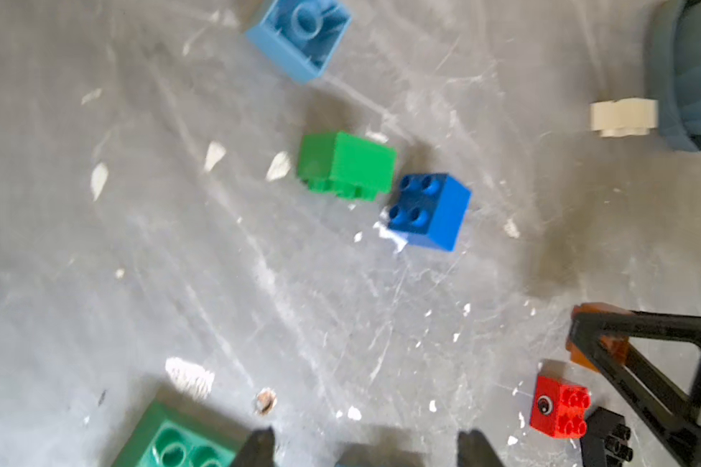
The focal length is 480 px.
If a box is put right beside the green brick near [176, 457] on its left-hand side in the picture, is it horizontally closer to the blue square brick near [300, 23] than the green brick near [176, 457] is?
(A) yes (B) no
B
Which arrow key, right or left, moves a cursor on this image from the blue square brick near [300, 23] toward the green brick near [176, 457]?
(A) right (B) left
B
